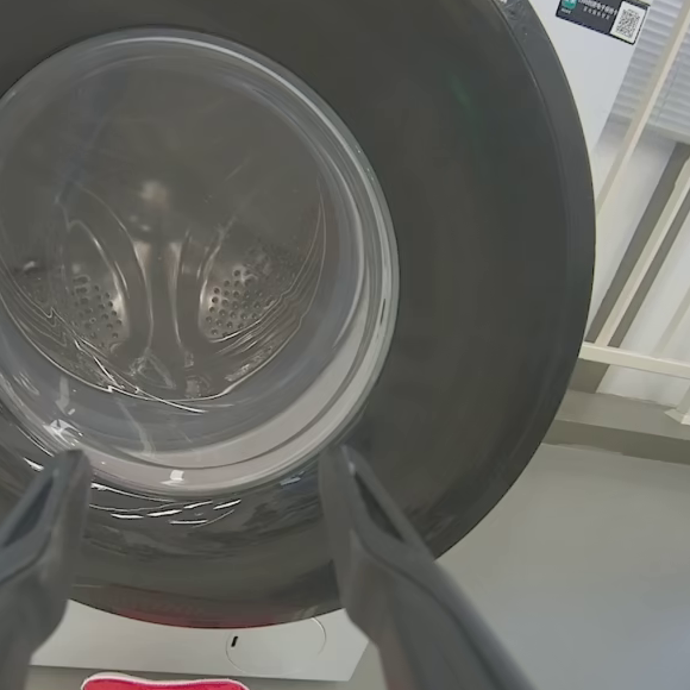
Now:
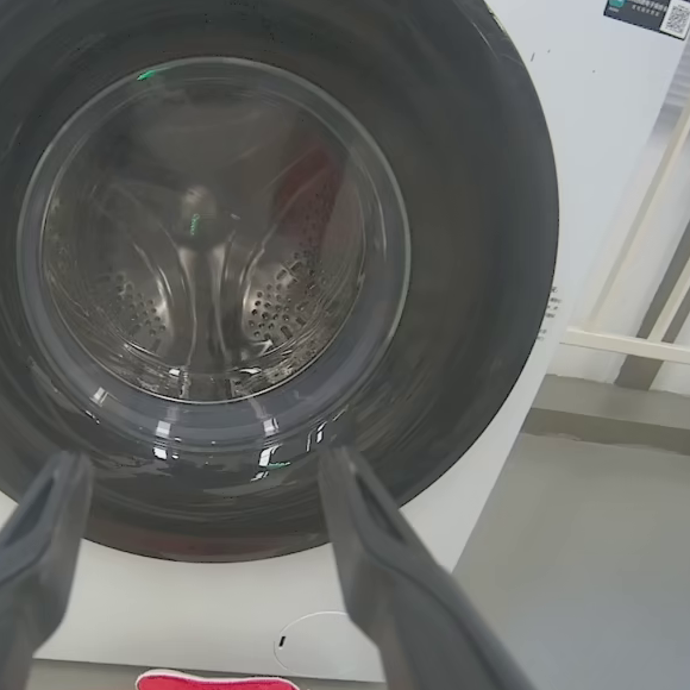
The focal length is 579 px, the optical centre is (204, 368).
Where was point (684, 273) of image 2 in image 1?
[630, 280]
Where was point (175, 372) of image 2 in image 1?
[130, 371]
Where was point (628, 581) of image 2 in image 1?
[573, 578]
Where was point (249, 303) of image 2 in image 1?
[206, 300]
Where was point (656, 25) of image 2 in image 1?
[606, 28]
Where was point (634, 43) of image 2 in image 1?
[586, 46]
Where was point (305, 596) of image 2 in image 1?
hidden
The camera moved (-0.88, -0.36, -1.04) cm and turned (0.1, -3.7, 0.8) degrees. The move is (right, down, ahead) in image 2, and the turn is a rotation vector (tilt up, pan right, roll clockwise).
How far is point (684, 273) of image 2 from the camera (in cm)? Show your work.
Match in image 1: (630, 280)
Lens distortion: too large to triangulate
Depth ~ 129.8 cm
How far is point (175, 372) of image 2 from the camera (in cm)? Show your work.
Match in image 1: (130, 371)
Lens distortion: small
With the camera's turn undone = (130, 371) rotated by (-0.1, 3.7, -0.8) degrees = (168, 373)
Shift in x = 168 - 175 = -7 px, too small to triangulate
Depth ~ 48.1 cm
